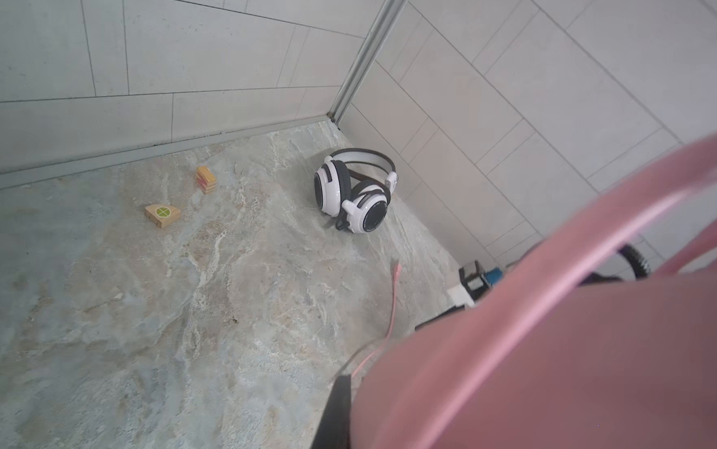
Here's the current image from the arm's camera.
Input: Estimate the camera's range to the spot at 302,136. I need it in inches. Format: JSON
Output: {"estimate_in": 25.8}
Input: Estimate the camera's range to the spot at 274,313. I need it in inches. Format: JSON
Output: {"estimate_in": 15.3}
Input: Estimate the camera's range to the spot at 374,331. I need it in inches. Format: JSON
Output: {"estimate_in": 18.2}
Input: Estimate the camera's range to the spot at 286,211. I need it in inches. Format: JSON
Output: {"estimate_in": 19.8}
Input: Estimate the camera's range to the spot at 304,82. I need it in inches. Format: JSON
Output: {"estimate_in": 25.0}
Input: Estimate the camera's range to the spot at 254,96. I need it in inches. Format: JSON
Output: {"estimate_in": 21.6}
Input: What's the distance from my viewpoint to the spot at 529,43, in inches? Format: JSON
Output: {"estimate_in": 22.0}
